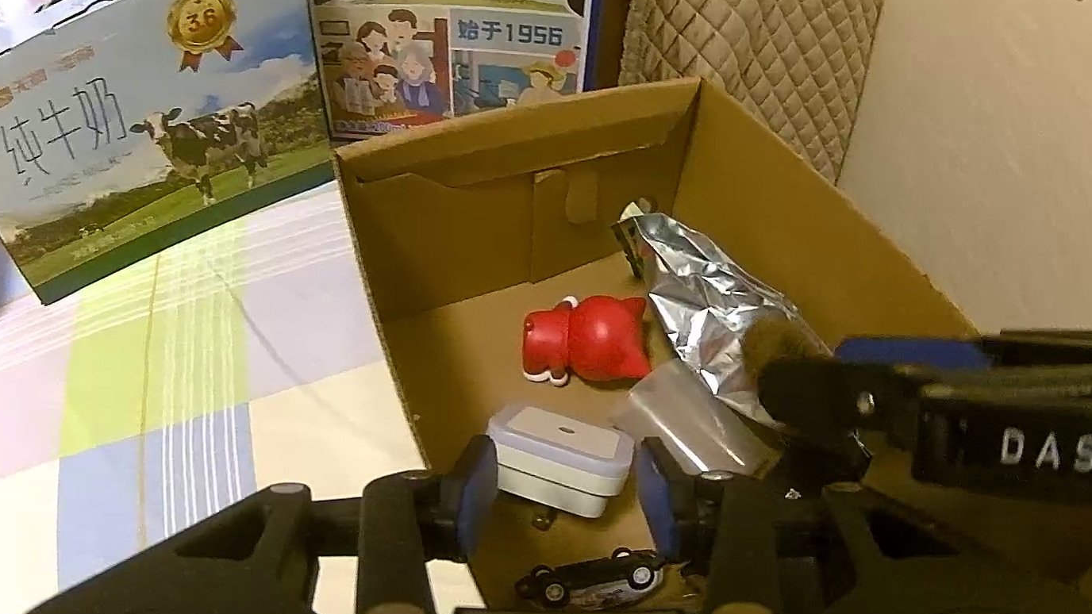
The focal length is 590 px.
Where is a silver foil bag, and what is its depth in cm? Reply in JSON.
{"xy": [704, 297], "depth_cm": 30.8}
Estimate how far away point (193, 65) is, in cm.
30.1
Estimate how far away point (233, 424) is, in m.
0.295
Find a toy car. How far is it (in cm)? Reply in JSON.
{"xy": [620, 579], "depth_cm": 23.5}
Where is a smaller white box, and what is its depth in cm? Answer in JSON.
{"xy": [558, 461], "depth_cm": 24.1}
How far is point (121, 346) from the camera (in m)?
0.316
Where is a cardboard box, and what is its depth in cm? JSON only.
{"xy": [478, 221], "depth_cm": 32.1}
